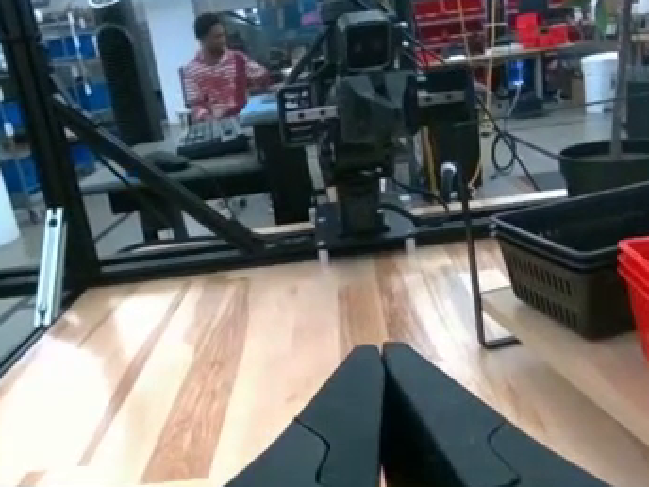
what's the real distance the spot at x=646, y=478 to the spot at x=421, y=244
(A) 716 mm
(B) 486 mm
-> B
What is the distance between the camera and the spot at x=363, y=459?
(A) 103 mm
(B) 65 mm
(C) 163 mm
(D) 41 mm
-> B
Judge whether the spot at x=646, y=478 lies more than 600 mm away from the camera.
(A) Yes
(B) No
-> B
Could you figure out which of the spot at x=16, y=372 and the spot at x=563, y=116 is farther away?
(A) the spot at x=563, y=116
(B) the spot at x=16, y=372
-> A
